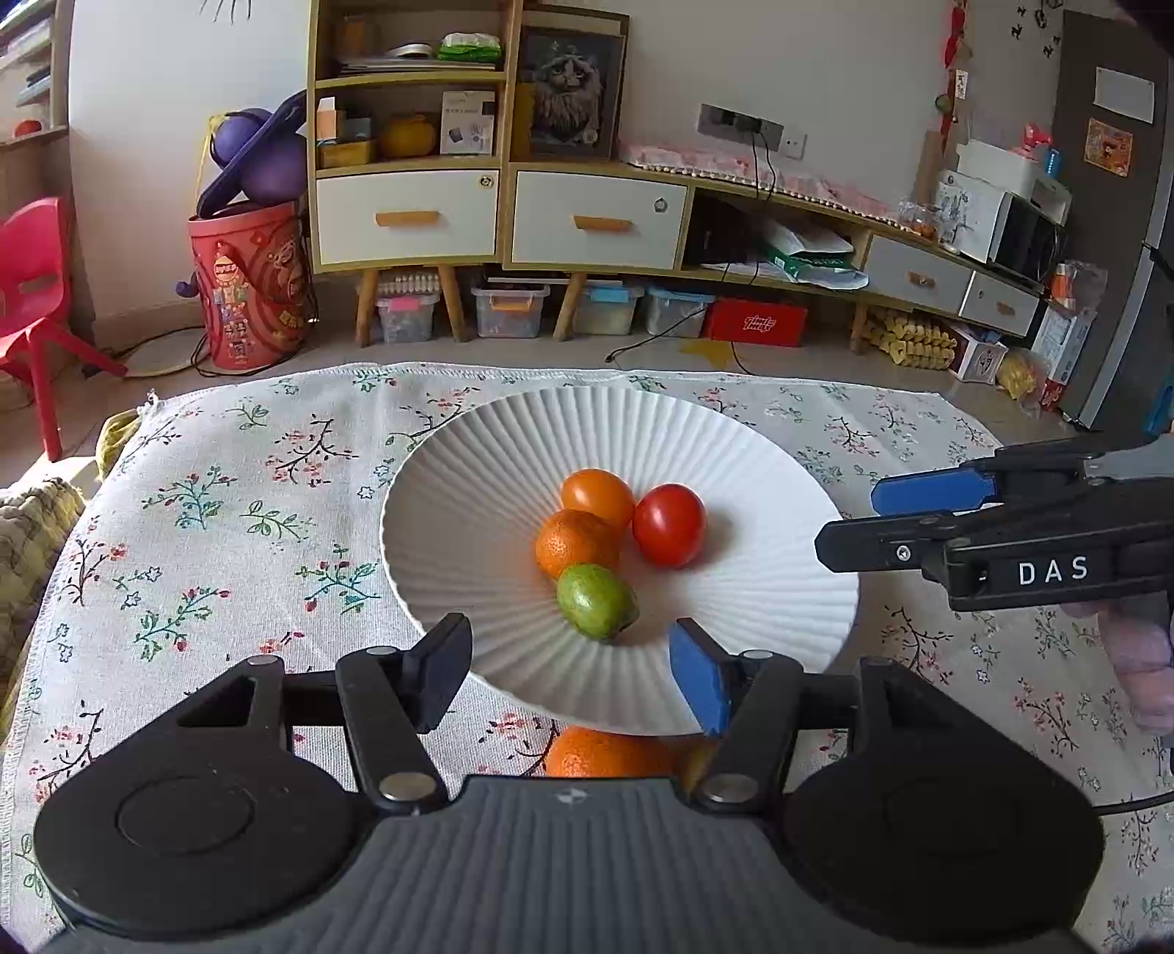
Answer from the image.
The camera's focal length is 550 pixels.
the white ribbed plate seen at 469,514 depth value ... 24.9 cm.
the smooth orange fruit seen at 596,495 depth value ... 25.6 cm.
the floral tablecloth seen at 219,514 compared to the red bucket seen at 249,282, nearer ... The floral tablecloth.
the red tomato seen at 668,523 physical width ... 3.5 cm.
